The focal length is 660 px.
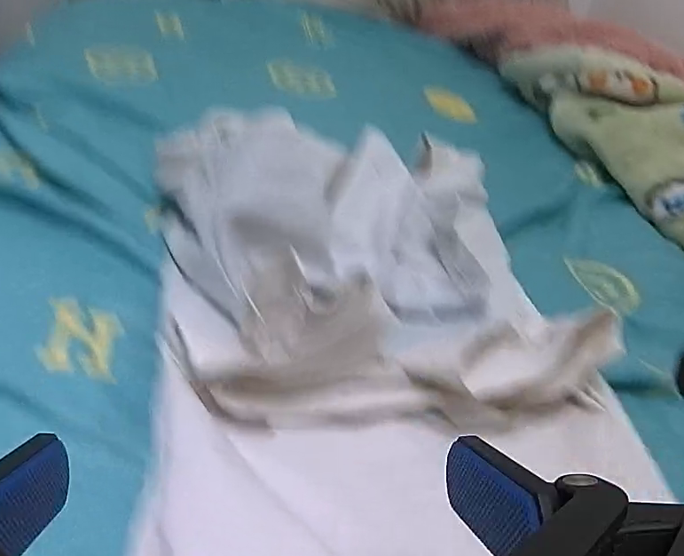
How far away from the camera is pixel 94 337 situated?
34.9 centimetres

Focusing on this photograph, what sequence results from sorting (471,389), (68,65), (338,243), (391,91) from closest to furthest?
(471,389), (338,243), (68,65), (391,91)

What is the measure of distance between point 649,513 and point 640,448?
0.945ft

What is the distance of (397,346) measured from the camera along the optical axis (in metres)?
0.381

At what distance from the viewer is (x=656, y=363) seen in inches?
18.67

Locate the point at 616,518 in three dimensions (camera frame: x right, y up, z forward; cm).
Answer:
(4.1, -3.4, 8.7)

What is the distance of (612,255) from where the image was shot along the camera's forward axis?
2.045 feet

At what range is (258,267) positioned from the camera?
0.344m

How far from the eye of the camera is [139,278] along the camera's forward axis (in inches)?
15.60

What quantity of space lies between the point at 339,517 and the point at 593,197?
1.786 ft

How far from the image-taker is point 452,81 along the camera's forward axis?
2.986 ft

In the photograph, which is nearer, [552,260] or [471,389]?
[471,389]

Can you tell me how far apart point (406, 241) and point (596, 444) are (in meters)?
0.186

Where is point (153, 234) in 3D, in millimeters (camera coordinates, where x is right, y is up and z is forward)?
(-122, 28, 419)

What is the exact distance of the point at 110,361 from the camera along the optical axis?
337 mm

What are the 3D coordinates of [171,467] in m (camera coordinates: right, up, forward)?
(-0.075, -0.084, 0.279)

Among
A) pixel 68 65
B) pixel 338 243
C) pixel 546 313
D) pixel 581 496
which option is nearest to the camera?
pixel 581 496

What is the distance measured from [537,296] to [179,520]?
1.141 ft

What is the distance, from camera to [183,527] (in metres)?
0.255

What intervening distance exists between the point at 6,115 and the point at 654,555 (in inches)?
23.47

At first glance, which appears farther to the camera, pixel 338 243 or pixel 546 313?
pixel 546 313

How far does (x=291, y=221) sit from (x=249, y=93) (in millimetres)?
384

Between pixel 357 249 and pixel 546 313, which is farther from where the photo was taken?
pixel 546 313
